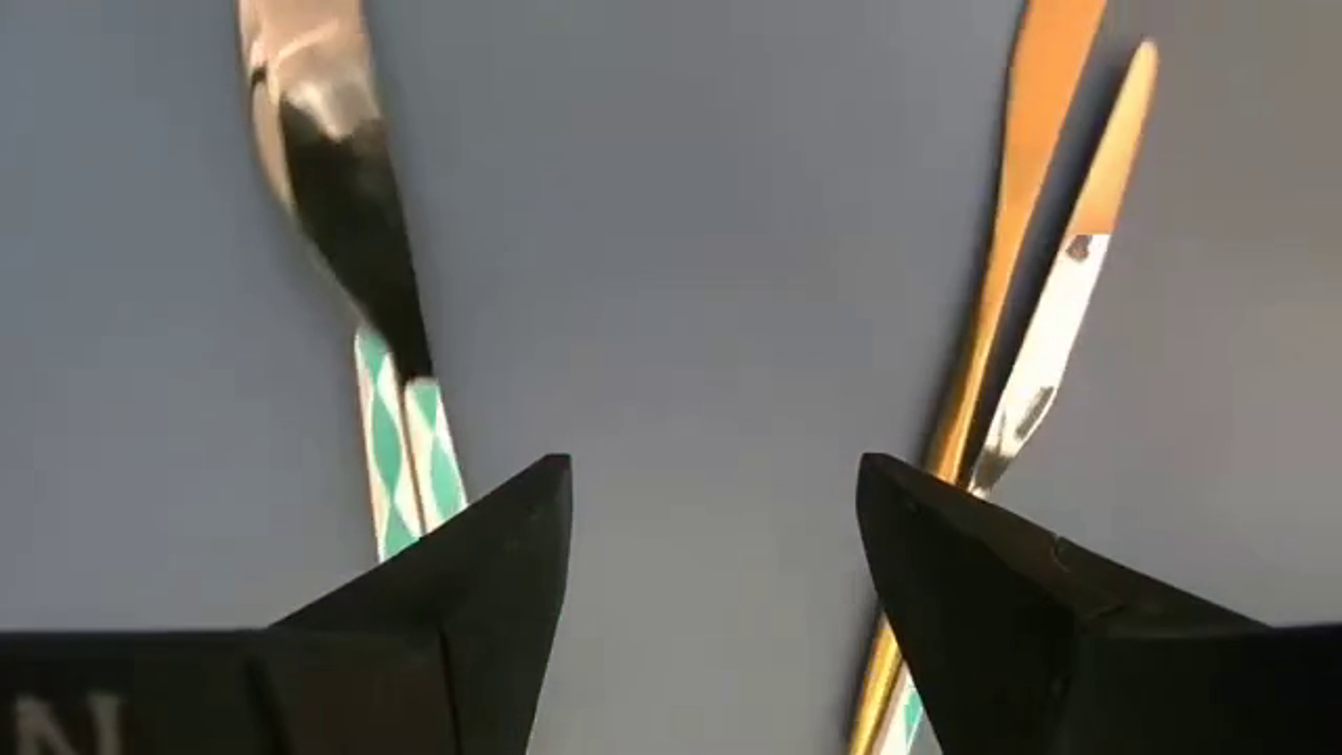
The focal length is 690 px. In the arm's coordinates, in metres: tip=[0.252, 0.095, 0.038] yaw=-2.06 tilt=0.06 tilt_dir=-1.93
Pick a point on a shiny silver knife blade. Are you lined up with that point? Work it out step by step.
Shiny silver knife blade: at (1070, 284)
Where the gripper would land: (699, 379)
Gap right in the image ≈ 0.085 m
Gap up in the image ≈ 0.021 m
Image right, in the arm's axes = (cos(yaw), sin(yaw)) = (cos(-2.06), sin(-2.06)) = (-0.470, -0.883)
Image up, in the arm's axes = (-sin(yaw), cos(yaw)) = (0.883, -0.470)
Move = gap right × image right + gap up × image up = 0.085 × (-0.470, -0.883) + 0.021 × (0.883, -0.470) = (-0.021, -0.085) m
Goal = tip + move = (0.252, 0.095) + (-0.021, -0.085) = (0.231, 0.010) m
Distance to move = √((-0.021)² + (-0.085)²) = 0.088 m
Lined up (within 0.02 m)? 0.088 ≥ 0.02, so no
